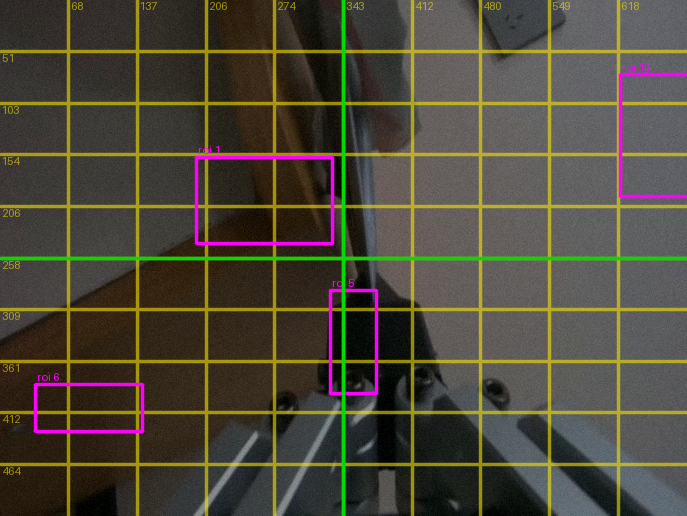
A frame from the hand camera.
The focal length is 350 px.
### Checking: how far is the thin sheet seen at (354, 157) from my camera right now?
roughly 0.111 meters

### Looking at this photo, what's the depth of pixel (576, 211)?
roughly 0.403 meters

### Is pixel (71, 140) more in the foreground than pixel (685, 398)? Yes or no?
yes

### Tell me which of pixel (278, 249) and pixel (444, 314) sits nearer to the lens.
pixel (278, 249)

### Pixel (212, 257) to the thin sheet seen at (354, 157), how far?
roughly 0.051 meters

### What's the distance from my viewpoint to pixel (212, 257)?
roughly 0.112 meters

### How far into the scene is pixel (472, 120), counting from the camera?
roughly 0.454 meters

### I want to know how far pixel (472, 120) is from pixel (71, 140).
roughly 0.435 meters

